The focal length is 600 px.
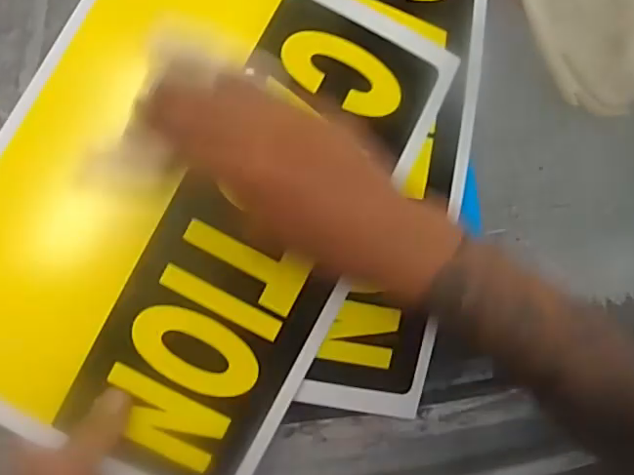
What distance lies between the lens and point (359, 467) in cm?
40.2

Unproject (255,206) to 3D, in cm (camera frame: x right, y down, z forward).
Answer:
(-3.5, -1.7, 33.9)

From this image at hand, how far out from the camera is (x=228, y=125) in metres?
0.324

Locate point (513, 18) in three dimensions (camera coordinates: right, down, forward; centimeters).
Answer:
(15.4, -16.4, 42.0)

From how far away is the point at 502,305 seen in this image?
12.82 inches

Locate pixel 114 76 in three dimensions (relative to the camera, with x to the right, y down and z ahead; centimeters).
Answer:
(-12.6, -10.2, 35.3)

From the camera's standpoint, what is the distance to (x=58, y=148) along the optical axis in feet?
1.134

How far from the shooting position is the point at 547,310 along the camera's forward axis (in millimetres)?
329

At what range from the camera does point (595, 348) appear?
324 mm

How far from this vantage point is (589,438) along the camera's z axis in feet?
1.105

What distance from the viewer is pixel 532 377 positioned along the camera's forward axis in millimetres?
327

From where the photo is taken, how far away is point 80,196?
347mm
